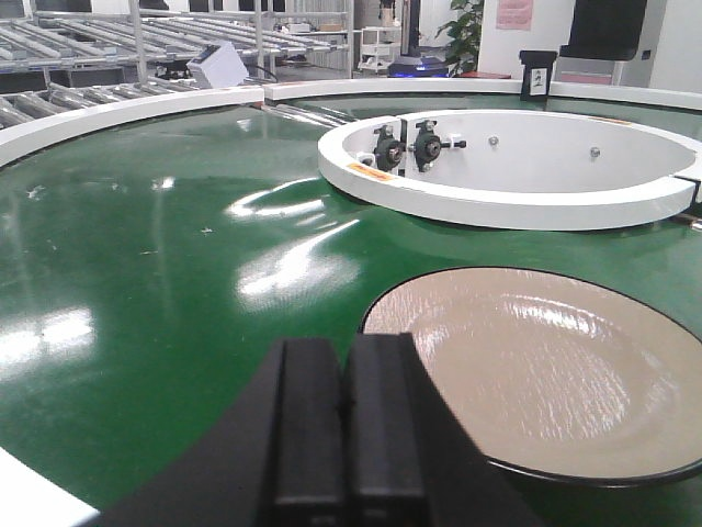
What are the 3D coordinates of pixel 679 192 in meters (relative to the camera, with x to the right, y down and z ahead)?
(0.401, -0.057, 0.642)

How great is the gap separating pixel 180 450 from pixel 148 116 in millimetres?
993

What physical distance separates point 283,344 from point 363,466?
39mm

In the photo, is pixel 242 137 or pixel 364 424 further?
pixel 242 137

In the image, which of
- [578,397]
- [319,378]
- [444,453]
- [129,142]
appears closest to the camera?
[444,453]

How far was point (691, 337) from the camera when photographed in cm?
34.7

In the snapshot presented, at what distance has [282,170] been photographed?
2.709 feet

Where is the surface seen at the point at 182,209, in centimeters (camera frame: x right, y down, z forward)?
(-19.1, -3.9, 66.2)

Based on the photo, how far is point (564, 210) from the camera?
23.32 inches

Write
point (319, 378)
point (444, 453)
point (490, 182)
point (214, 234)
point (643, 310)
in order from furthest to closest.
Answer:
point (490, 182) > point (214, 234) > point (643, 310) > point (319, 378) > point (444, 453)

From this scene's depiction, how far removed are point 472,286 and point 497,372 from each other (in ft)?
0.251

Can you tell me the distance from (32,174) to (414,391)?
842 millimetres

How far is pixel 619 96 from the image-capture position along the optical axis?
4.822 ft

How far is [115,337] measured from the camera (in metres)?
0.400

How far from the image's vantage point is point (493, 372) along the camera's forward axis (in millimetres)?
340

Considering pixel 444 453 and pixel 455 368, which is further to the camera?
pixel 455 368

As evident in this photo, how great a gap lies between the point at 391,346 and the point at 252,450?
0.036 metres

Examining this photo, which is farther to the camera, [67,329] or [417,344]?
[67,329]

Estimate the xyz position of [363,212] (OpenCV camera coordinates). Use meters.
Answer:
(0.030, -0.035, 0.659)

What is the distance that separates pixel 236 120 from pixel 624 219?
819 millimetres

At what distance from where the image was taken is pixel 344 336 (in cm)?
40.9

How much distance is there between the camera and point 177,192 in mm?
722

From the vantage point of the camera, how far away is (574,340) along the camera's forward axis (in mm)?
363
